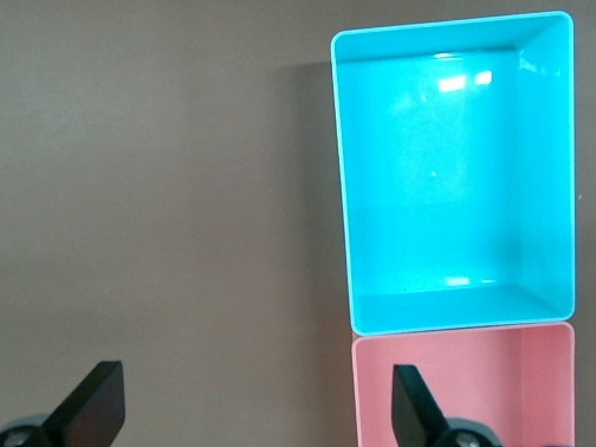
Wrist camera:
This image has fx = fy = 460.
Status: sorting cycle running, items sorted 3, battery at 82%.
**In three-dimensional space, how far apart are the blue bin near column 455, row 167 and the surface at column 63, row 317? [inches]**
21.6

**Less than 10 in from the camera: is that where the surface at column 201, row 161 is?**
No.

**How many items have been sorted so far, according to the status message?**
The status message says 3 items have been sorted.

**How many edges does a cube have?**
A cube has twelve edges.

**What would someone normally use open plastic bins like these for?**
They are normally used for storing or sorting small items.

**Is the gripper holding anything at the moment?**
No, nothing.

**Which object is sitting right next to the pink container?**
The blue bin.

